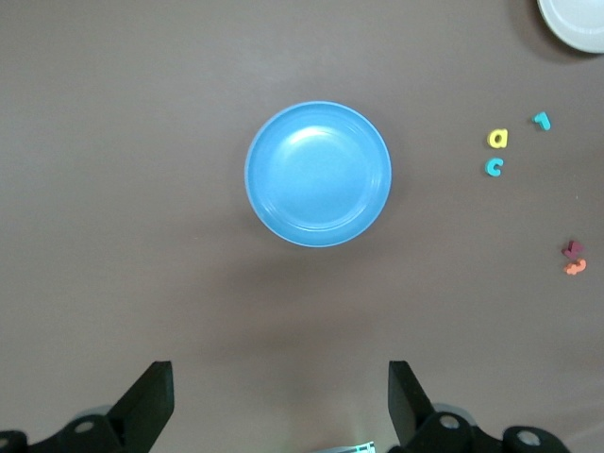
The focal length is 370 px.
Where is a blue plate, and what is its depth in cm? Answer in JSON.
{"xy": [317, 165], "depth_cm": 50.9}
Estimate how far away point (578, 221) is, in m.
0.551
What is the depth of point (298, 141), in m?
0.499
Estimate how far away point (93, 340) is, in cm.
57.2
